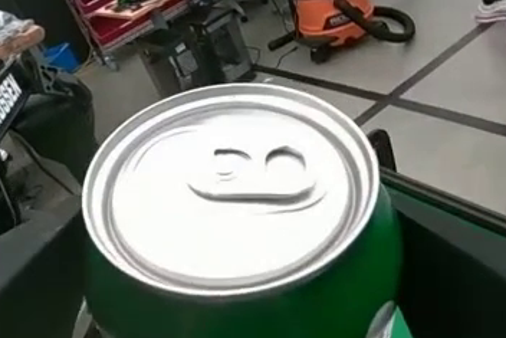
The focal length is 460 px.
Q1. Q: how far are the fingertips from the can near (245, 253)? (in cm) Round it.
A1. 3

